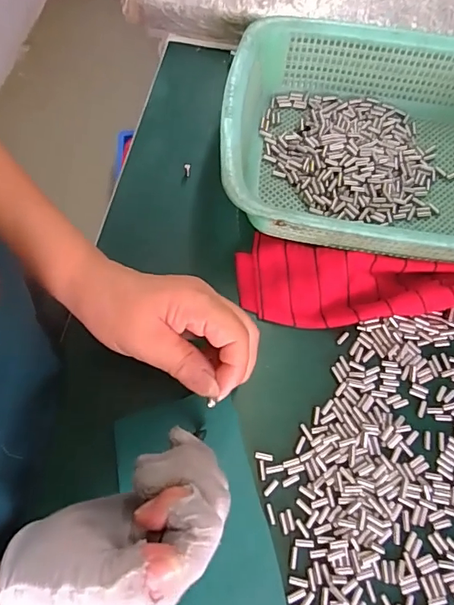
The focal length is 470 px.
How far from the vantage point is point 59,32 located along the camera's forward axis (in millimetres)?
1364

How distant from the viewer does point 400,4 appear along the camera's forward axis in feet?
1.534

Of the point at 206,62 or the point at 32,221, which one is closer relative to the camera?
the point at 32,221

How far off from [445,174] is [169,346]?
0.321m

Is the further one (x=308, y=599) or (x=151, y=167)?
(x=151, y=167)

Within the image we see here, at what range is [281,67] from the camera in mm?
440

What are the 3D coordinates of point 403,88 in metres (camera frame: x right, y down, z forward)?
(0.176, -0.215, 0.449)

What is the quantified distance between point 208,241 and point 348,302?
137 millimetres

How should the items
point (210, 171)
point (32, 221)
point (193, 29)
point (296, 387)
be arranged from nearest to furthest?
point (32, 221), point (296, 387), point (210, 171), point (193, 29)

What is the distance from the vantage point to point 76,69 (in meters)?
1.377

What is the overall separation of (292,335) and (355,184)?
5.89 inches

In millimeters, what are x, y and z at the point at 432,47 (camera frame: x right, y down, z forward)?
(190, -237, 412)

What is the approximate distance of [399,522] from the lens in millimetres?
350

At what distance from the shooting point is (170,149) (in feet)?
1.421

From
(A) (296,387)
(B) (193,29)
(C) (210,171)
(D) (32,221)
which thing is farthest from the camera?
(B) (193,29)

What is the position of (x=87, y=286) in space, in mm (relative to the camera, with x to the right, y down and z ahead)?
(-89, -12, 304)

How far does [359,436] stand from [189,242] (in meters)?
0.218

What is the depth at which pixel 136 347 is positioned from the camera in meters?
0.305

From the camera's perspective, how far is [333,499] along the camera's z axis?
353mm

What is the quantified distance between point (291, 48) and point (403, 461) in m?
0.369

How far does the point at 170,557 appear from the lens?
21.9cm

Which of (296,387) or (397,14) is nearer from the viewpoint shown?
(296,387)

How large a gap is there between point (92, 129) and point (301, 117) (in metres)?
1.165
